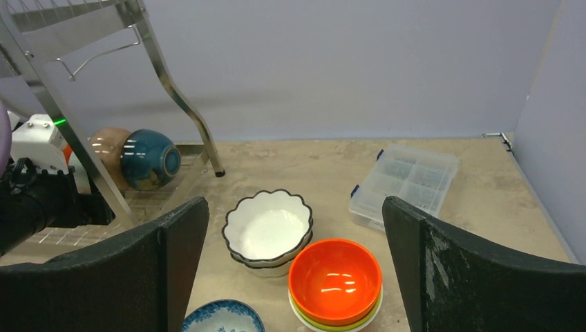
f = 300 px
Current distance from fingertips to the white scalloped bowl near (269, 221) (centimeters)? Answer: ~37.2 centimetres
Determine whether the rack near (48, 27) is within 80 centimetres of the end-effector fingertips. Answer: Yes
